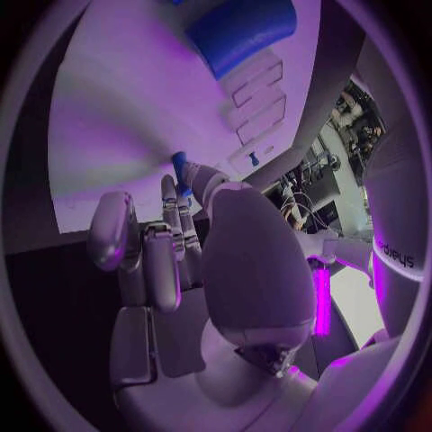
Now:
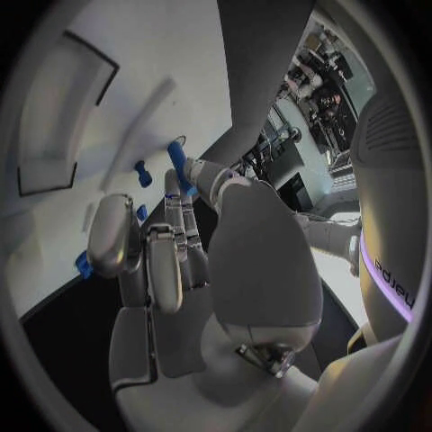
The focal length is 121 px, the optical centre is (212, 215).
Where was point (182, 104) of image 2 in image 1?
[279, 131]
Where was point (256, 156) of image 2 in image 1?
[297, 176]
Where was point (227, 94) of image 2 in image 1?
[295, 129]
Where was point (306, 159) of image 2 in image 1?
[343, 189]
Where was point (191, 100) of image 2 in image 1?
[282, 130]
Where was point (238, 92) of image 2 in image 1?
[300, 128]
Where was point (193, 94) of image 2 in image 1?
[284, 127]
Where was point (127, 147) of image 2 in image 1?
[255, 141]
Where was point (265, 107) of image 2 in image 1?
[312, 137]
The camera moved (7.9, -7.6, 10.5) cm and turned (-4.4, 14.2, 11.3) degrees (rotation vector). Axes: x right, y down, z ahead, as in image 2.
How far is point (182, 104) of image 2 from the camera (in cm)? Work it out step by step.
In image 1: (279, 131)
Lens distortion: too large to triangulate
Estimated depth ≈ 9.5 cm
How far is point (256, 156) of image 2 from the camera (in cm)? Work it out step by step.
In image 1: (297, 176)
Lens distortion: too large to triangulate
Estimated depth ≈ 75.3 cm
